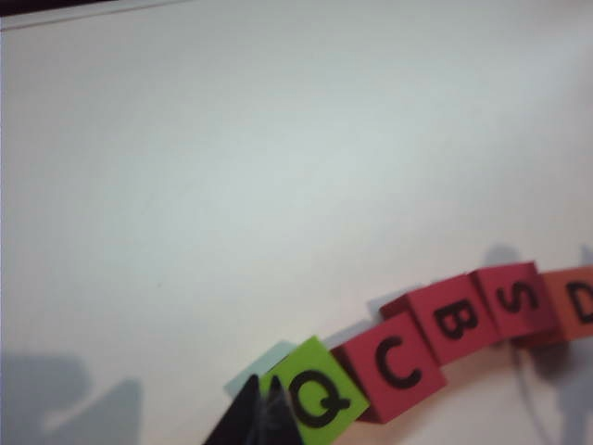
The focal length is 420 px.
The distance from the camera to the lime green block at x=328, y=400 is 24.3 centimeters.
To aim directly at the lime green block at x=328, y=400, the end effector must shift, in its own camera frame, down.
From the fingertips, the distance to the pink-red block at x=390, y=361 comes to 18.3 centimeters.
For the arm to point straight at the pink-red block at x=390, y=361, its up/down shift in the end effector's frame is 12.1 centimeters down.
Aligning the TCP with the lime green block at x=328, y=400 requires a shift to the right.
